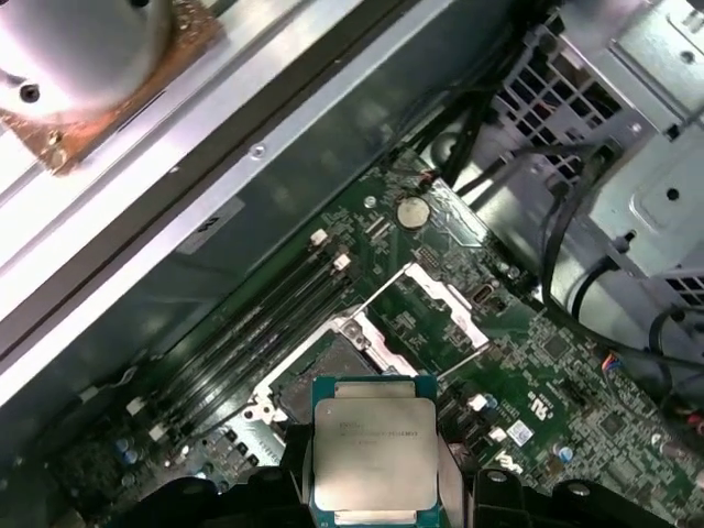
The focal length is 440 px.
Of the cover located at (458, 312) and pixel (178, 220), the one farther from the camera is the cover located at (458, 312).
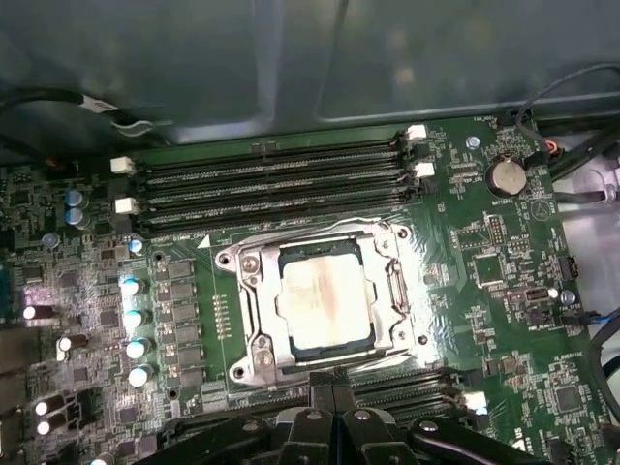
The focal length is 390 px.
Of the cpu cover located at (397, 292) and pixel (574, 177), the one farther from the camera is pixel (574, 177).
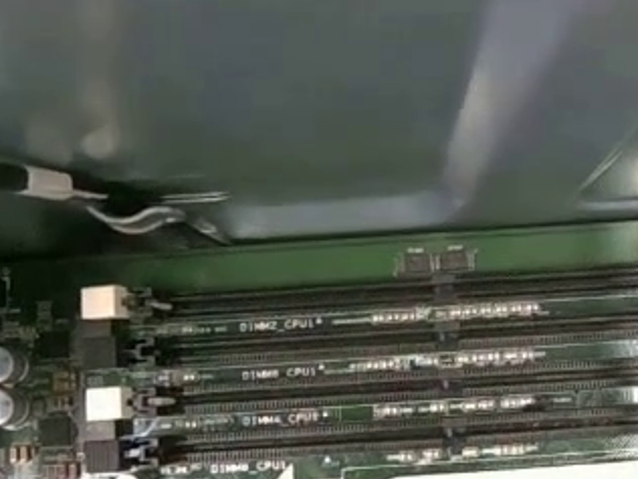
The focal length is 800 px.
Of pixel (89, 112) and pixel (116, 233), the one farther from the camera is pixel (116, 233).
